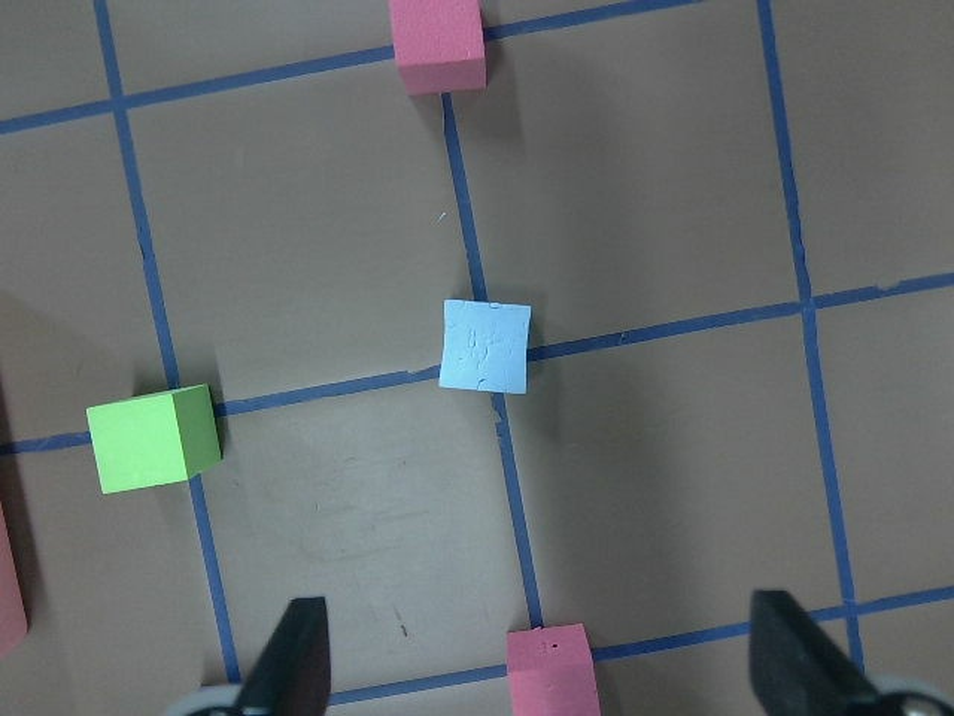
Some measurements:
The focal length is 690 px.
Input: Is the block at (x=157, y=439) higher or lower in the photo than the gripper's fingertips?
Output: Higher.
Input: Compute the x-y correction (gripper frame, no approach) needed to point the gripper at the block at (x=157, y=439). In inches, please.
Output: 9.3in to the left and 1.2in down.
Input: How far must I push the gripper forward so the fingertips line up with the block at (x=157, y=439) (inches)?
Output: 12.1in.
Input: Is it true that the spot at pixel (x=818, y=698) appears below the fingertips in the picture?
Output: Yes.
